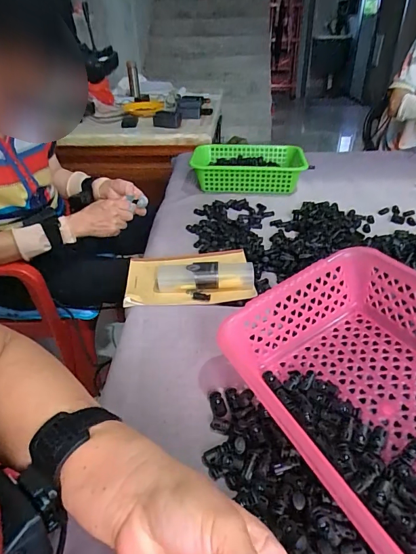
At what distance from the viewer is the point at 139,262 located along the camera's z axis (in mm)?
698

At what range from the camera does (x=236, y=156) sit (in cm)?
111.1

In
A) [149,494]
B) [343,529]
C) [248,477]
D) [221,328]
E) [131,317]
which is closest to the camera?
[149,494]

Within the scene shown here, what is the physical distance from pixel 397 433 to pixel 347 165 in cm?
104.0

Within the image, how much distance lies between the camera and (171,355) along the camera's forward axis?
1.605ft

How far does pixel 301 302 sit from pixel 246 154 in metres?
0.766

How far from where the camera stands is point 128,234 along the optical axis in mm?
851

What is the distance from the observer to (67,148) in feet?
6.040

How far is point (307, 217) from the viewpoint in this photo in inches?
33.09

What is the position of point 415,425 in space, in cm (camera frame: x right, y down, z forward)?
(19.7, 14.1, 35.6)

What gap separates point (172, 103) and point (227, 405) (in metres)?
2.280

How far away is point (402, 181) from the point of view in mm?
1080

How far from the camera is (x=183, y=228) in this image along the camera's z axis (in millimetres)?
844

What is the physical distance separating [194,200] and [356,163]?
2.001 feet

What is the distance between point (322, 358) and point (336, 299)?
79 mm

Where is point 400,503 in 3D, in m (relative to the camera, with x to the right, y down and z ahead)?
(0.154, 0.181, 0.300)

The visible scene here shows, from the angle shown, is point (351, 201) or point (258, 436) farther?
point (351, 201)

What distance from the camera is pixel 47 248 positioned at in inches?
30.15

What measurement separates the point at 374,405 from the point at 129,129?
5.991ft

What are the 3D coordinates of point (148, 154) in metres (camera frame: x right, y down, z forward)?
(-0.292, -0.595, 1.830)

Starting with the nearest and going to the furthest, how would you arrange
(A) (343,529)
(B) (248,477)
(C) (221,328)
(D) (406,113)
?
(A) (343,529)
(B) (248,477)
(C) (221,328)
(D) (406,113)

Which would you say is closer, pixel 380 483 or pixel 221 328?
pixel 380 483
